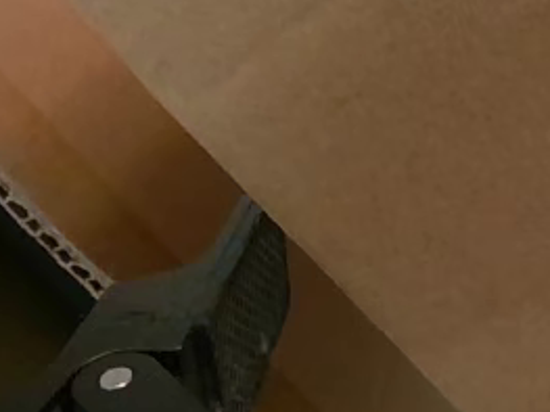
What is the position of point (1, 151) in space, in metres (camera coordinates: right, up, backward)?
(-0.044, 0.009, -0.166)

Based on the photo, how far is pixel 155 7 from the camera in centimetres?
12.0

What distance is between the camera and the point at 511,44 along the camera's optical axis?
10.6 cm

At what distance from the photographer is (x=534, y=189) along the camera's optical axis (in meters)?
0.115

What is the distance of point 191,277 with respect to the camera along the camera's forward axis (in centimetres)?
13.7

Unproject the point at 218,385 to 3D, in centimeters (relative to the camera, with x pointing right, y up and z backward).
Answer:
(-0.7, -2.4, -12.8)

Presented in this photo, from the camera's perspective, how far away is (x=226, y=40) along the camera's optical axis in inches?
4.68

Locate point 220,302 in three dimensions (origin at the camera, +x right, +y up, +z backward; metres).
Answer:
(-0.007, -0.013, -0.132)

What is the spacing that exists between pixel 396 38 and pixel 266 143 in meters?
0.024

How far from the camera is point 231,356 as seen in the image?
0.134m

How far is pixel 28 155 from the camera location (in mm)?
172

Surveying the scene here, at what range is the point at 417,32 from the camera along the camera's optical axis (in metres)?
0.109

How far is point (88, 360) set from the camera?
0.121 meters
